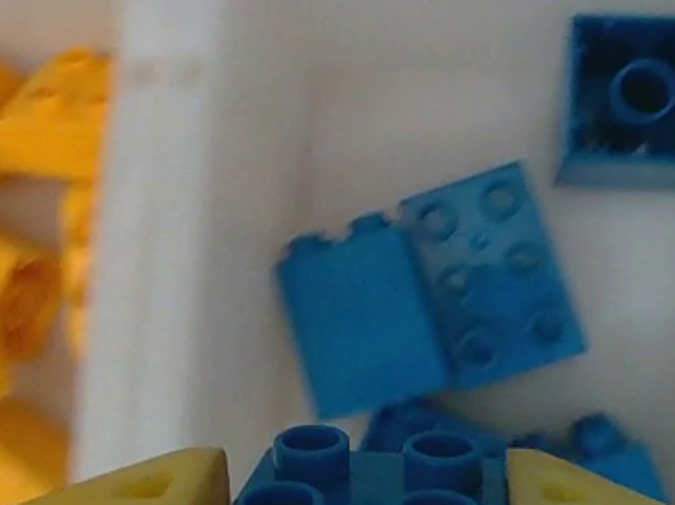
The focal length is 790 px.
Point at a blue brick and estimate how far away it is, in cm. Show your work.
Location: (370, 346)
Opposite edges: (336, 242), (386, 402)
Size in pixels = √((386 − 336)² + (402 − 242)²) = 168 px
True size ≈ 3.8 cm
Depth = focal length × true size / size in pixels = 790 × 3.8 / 168 = 17.9 cm
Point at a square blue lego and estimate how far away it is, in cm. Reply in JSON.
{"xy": [644, 122], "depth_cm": 16.5}
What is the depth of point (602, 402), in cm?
19.5
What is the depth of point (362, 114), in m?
0.216
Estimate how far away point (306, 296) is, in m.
0.182
